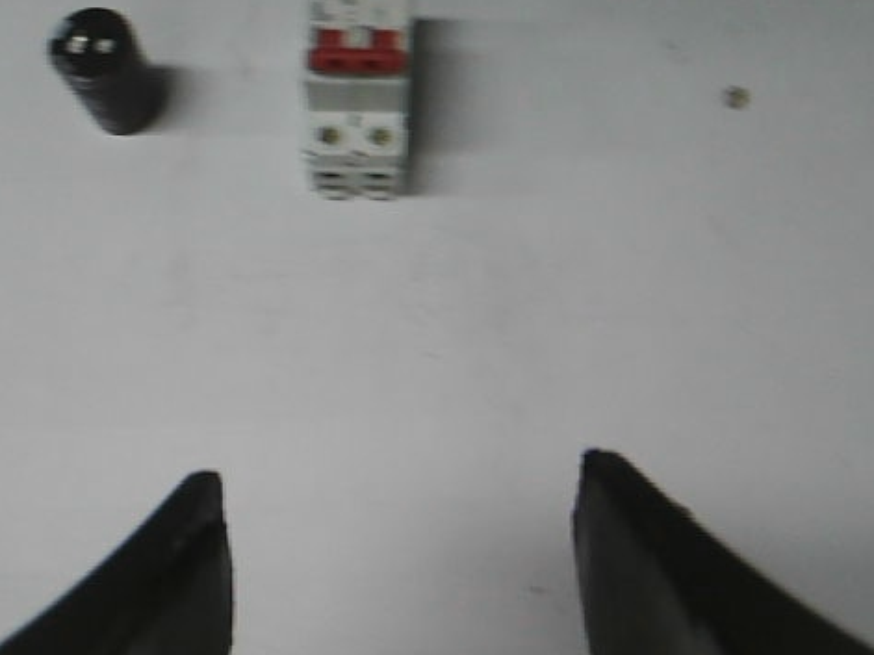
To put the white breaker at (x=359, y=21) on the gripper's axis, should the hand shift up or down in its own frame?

Up.

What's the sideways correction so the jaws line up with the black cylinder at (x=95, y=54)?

Left: 10.9 cm.

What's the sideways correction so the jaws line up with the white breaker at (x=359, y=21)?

Left: 1.6 cm.

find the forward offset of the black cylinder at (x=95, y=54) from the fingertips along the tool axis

23.1 cm.

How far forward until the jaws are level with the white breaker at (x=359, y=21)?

21.2 cm.

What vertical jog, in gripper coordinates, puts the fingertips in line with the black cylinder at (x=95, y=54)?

Up: 3.3 cm.

